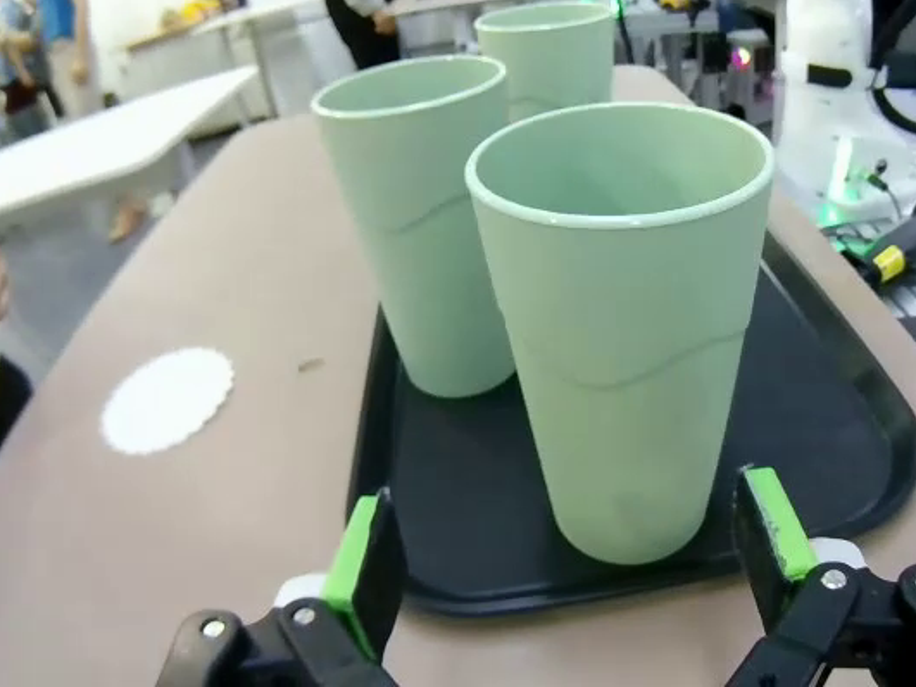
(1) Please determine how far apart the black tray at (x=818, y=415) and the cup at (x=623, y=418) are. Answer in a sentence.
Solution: In the real scene, the black tray at (x=818, y=415) and the cup at (x=623, y=418) are separated by 15.8 centimeters, point to point.
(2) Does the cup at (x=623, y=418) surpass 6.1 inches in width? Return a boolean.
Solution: false
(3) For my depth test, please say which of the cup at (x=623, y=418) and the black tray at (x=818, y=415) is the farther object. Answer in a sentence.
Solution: Between the cup at (x=623, y=418) and the black tray at (x=818, y=415), the one lying at greater depth is the black tray.
